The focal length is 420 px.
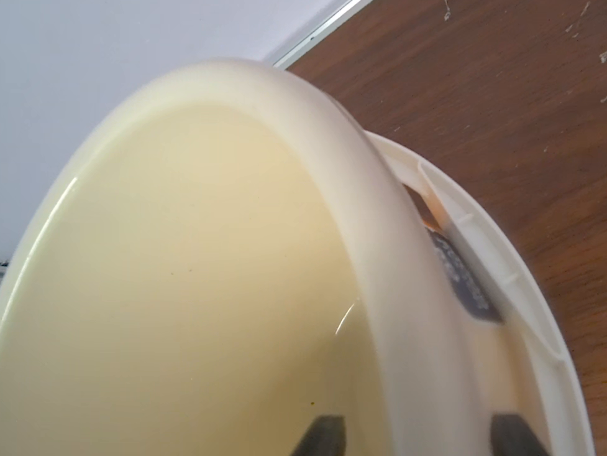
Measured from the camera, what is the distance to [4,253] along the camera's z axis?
2.537 feet

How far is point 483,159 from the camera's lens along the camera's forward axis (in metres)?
0.253

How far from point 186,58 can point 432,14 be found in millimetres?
250

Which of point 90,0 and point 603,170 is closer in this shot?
point 603,170

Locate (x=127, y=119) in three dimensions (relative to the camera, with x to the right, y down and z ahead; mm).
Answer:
(-53, -32, 146)

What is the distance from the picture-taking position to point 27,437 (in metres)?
0.188

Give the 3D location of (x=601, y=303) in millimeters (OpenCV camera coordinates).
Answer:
(154, 37, 191)

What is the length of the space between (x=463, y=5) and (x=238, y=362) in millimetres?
272

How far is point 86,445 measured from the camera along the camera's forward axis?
0.627 ft

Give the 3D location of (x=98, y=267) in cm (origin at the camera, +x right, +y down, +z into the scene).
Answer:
(-7.5, 1.3, 18.2)

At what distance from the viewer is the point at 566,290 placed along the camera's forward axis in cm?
20.4

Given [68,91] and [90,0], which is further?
[68,91]

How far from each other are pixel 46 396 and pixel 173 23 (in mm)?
318

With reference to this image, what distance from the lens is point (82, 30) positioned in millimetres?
409

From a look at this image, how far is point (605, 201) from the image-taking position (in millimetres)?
197

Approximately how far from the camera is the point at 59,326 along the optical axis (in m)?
0.188

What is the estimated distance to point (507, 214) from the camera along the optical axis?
0.768 ft

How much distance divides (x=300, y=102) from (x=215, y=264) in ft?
0.341

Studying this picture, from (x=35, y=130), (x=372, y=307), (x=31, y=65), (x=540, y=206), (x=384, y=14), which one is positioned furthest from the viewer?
(x=35, y=130)

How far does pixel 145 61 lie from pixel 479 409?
454mm

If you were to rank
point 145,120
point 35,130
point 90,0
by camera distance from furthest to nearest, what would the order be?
point 35,130
point 90,0
point 145,120

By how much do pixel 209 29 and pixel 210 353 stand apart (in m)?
0.315

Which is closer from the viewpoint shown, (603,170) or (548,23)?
(603,170)
